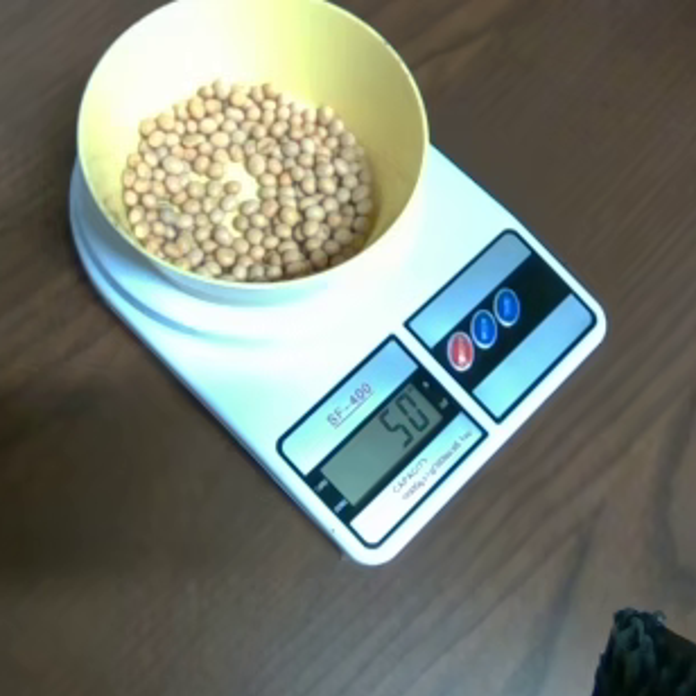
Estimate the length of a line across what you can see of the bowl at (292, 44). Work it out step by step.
Physical span ≈ 12.0 cm
Edge pixels: (80, 152), (425, 152)
Span in the image = 425 - 80 = 345 px
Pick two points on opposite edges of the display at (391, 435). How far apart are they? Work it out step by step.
Physical span ≈ 5.1 cm
Edge pixels: (337, 487), (428, 400)
Span in the image = sqrt((428 - 337)^2 + (487 - 400)^2) = 126 px
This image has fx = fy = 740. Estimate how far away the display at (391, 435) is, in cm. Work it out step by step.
Distance from the camera = focal length * physical span / span in the image = 740 * 5.1 / 126 = 30.0 cm
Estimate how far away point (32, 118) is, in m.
0.343
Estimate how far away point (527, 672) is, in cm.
27.7
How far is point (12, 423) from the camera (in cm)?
29.8
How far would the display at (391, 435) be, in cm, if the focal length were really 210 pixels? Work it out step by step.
Distance from the camera = focal length * physical span / span in the image = 210 * 5.1 / 126 = 8.5 cm
